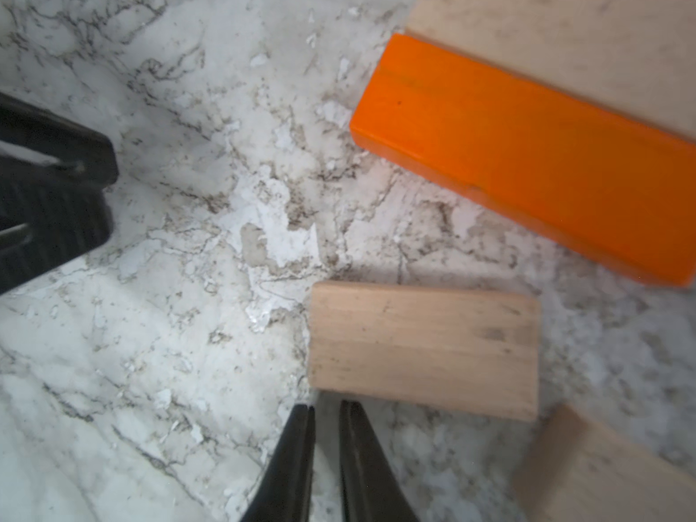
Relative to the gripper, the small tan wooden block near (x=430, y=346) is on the right.
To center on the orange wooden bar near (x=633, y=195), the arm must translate right.
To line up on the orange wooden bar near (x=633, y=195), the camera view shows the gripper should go up.
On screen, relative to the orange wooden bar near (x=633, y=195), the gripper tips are lower.
